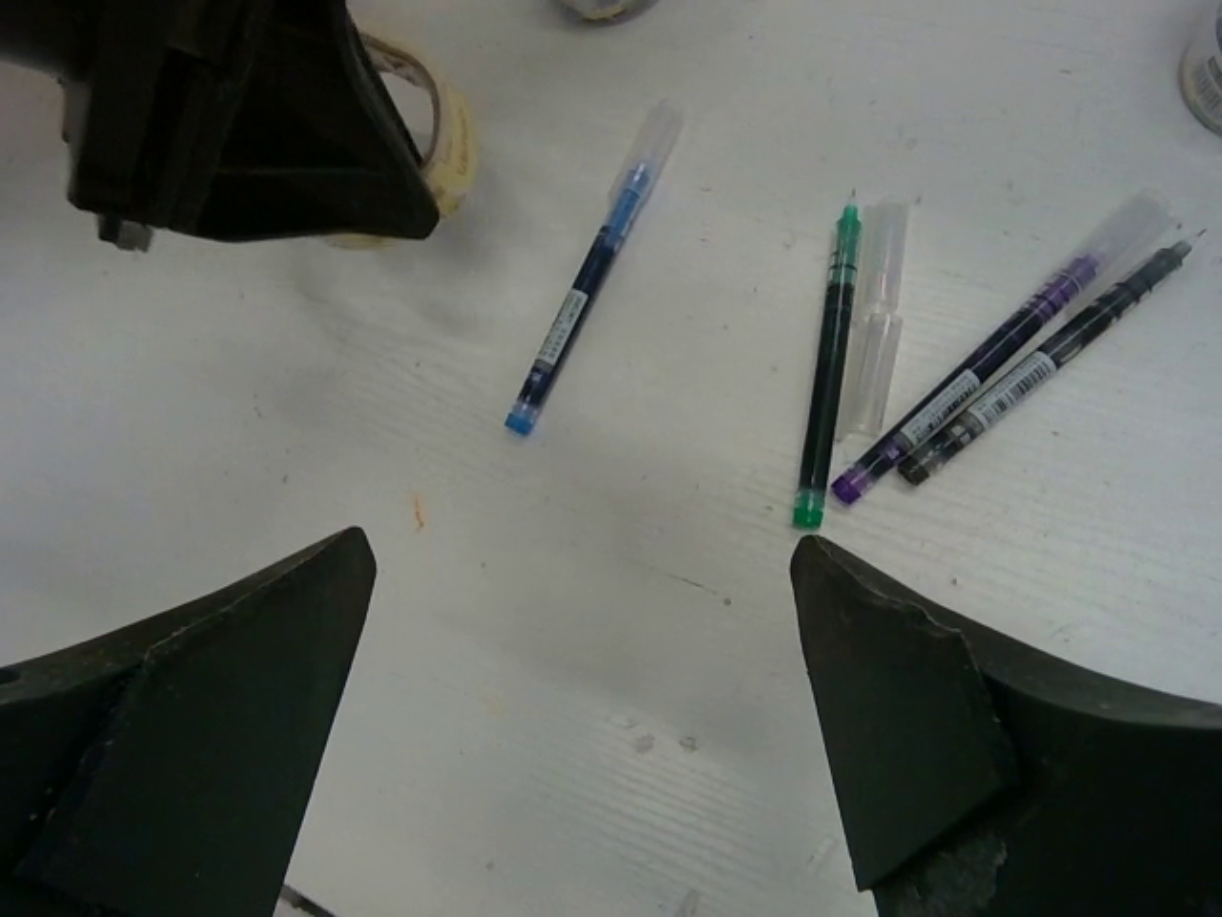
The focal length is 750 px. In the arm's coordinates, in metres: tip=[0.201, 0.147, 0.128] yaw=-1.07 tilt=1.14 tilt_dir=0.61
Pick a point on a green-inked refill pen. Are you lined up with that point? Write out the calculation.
Green-inked refill pen: pixel (842, 277)
Spot straight below the gripper: (676, 596)
Offset right in the picture ~ 0.063 m
Offset up in the picture ~ 0.108 m
Picture right, in the arm's axes = (cos(yaw), sin(yaw)) = (cos(-1.07), sin(-1.07)) = (0.480, -0.877)
Picture up, in the arm's axes = (-sin(yaw), cos(yaw)) = (0.877, 0.480)
Move = offset right * picture right + offset up * picture up = 0.063 * (0.480, -0.877) + 0.108 * (0.877, 0.480) = (0.125, -0.003) m
New position = tip + move = (0.201, 0.147) + (0.125, -0.003) = (0.326, 0.144) m
Distance to move = sqrt(0.125**2 + (-0.003)**2) = 0.125 m
Lined up (within 0.02 m)? 0.125 >= 0.02, so no
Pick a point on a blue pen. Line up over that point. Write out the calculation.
Blue pen: pixel (655, 142)
Spot straight below the gripper: (676, 596)
Offset right in the picture ~ -0.004 m
Offset up in the picture ~ 0.178 m
Picture right, in the arm's axes = (cos(yaw), sin(yaw)) = (cos(-1.07), sin(-1.07)) = (0.480, -0.877)
Picture up, in the arm's axes = (-sin(yaw), cos(yaw)) = (0.877, 0.480)
Move = offset right * picture right + offset up * picture up = -0.004 * (0.480, -0.877) + 0.178 * (0.877, 0.480) = (0.154, 0.089) m
New position = tip + move = (0.201, 0.147) + (0.154, 0.089) = (0.355, 0.236) m
Distance to move = sqrt(0.154**2 + 0.089**2) = 0.178 m
Lined up to begin with (within 0.02 m)? 0.178 >= 0.02, so no
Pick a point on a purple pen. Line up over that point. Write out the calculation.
Purple pen: pixel (1142, 218)
Spot straight below the gripper: (676, 596)
Offset right in the picture ~ 0.160 m
Offset up in the picture ~ 0.121 m
Picture right, in the arm's axes = (cos(yaw), sin(yaw)) = (cos(-1.07), sin(-1.07)) = (0.480, -0.877)
Picture up, in the arm's axes = (-sin(yaw), cos(yaw)) = (0.877, 0.480)
Move = offset right * picture right + offset up * picture up = 0.160 * (0.480, -0.877) + 0.121 * (0.877, 0.480) = (0.183, -0.082) m
New position = tip + move = (0.201, 0.147) + (0.183, -0.082) = (0.384, 0.065) m
Distance to move = sqrt(0.183**2 + (-0.082)**2) = 0.201 m
Lined up to begin with (within 0.02 m)? 0.201 >= 0.02, so no
